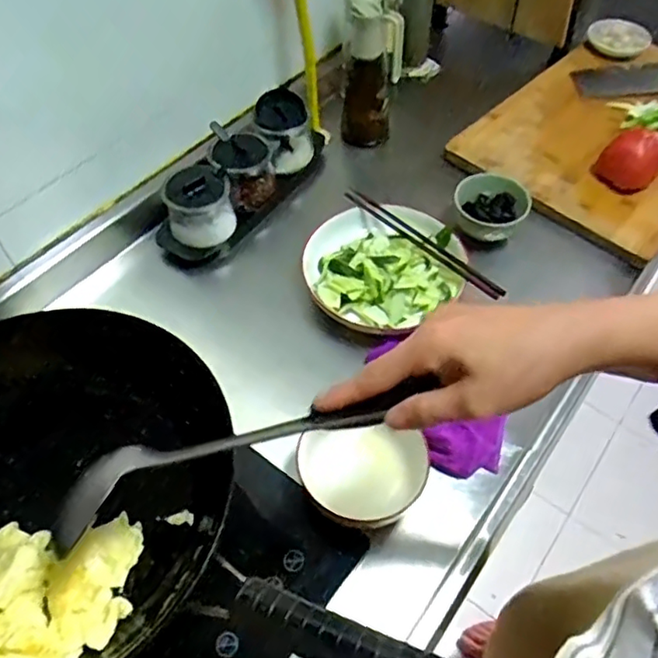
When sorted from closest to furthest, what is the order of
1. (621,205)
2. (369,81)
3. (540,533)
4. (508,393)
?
(508,393) < (621,205) < (369,81) < (540,533)

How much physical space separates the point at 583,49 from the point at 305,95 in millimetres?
470

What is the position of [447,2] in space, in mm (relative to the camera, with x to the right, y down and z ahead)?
(214, -585, 1076)

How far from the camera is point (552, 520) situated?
4.350 ft

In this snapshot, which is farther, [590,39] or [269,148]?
[590,39]

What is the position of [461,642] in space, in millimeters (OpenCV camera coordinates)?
(268, 635, 1216)

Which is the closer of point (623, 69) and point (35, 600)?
point (35, 600)

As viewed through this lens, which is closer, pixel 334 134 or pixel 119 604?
pixel 119 604

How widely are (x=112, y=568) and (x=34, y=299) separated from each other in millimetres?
468

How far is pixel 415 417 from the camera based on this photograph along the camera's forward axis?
354 mm

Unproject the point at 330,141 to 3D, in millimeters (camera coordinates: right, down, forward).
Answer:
(3, -288, 926)

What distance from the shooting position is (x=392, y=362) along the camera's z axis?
1.154 feet

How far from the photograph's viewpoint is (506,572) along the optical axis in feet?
4.23

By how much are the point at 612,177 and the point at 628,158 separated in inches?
1.24

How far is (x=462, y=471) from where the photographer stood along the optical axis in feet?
2.00

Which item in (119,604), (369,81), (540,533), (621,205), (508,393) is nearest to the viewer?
(508,393)

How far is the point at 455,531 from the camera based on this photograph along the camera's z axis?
2.553ft

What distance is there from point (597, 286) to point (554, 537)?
768 mm

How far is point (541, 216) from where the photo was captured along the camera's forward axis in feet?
2.60

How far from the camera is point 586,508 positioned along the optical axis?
132.2 cm

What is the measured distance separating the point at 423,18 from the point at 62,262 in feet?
2.44

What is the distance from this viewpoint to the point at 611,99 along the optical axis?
3.032 feet

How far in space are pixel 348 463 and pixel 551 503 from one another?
38.09 inches
